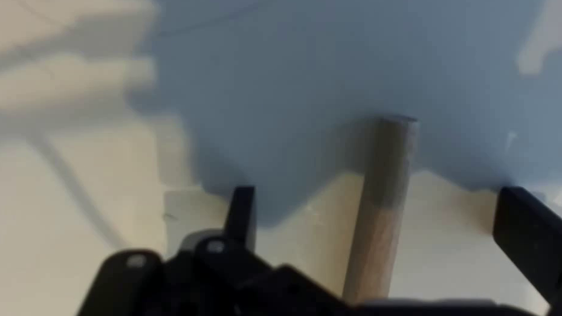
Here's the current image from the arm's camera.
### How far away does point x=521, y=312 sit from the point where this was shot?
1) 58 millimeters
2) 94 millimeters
2

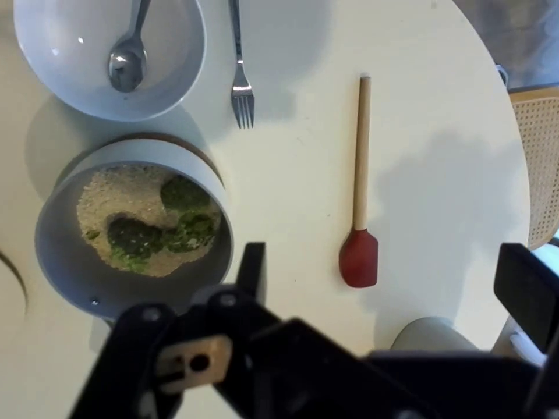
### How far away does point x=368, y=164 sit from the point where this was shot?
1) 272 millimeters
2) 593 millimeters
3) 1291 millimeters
2

